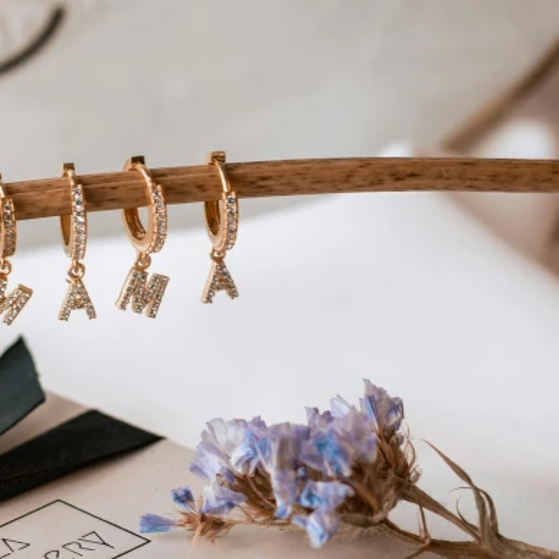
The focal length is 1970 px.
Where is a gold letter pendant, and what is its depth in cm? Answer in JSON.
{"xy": [143, 288], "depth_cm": 27.8}
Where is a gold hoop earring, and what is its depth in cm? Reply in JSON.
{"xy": [144, 248], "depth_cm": 28.3}
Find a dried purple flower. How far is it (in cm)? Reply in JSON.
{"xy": [287, 464], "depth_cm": 26.8}
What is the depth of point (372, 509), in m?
0.270
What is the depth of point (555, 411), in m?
0.354
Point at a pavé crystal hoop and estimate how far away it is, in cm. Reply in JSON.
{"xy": [75, 249], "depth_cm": 27.7}
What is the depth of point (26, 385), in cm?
32.9
